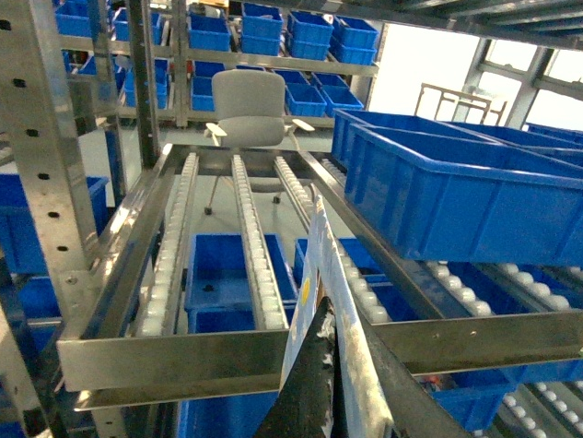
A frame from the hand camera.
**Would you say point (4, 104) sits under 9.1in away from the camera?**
No.

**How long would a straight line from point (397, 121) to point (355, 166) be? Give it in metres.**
0.535m.

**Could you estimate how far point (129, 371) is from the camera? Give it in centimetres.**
41.1cm.

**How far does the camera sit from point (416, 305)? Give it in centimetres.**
56.7cm.

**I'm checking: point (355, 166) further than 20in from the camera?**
Yes.

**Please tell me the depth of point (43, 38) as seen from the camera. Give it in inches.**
14.0in.

